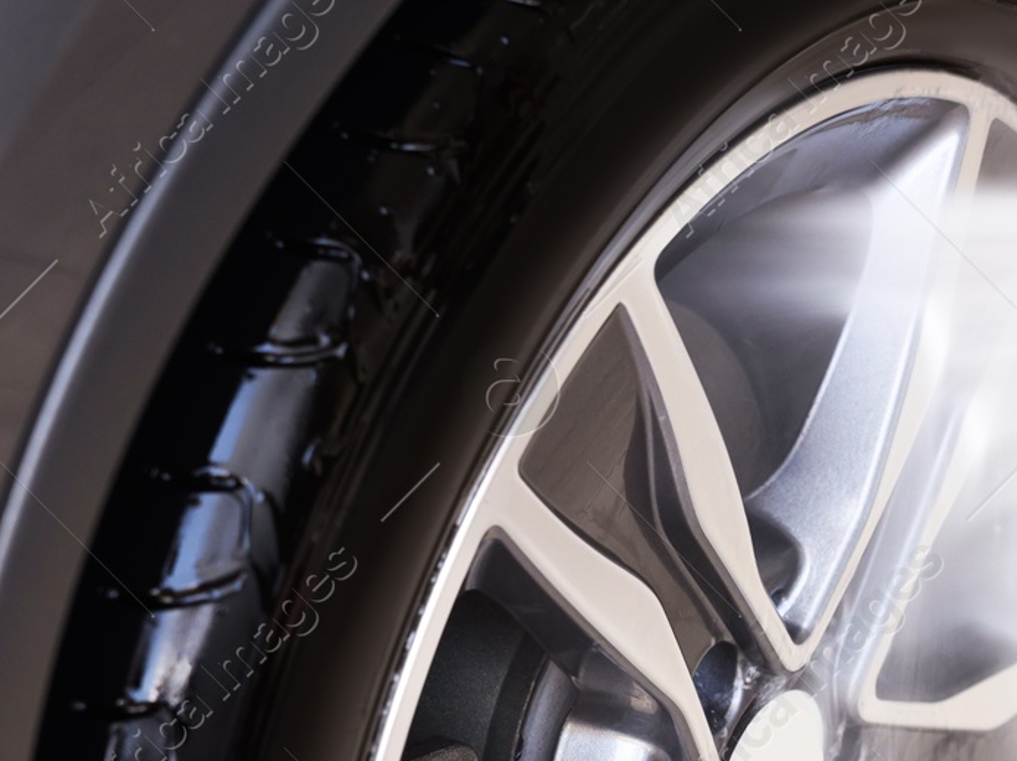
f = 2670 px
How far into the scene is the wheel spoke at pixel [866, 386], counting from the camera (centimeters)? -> 93 cm
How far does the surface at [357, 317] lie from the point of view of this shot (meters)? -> 0.67 m
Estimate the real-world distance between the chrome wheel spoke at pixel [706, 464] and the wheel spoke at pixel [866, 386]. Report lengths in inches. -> 5 in
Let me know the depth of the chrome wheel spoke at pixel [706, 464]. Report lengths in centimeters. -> 83 cm
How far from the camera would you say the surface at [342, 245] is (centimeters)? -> 66 cm
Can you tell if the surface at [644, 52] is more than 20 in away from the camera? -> Yes
